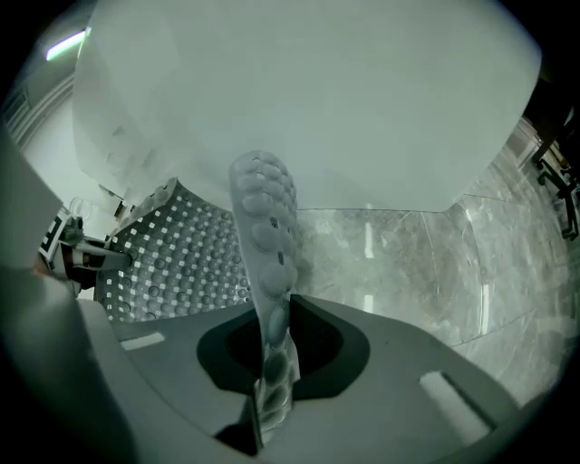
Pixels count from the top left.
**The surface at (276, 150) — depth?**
about 216 mm

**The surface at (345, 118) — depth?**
about 145 mm

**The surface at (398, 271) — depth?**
about 241 mm

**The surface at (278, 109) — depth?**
about 149 mm

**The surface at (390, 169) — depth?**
about 199 mm

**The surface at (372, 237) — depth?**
about 284 mm

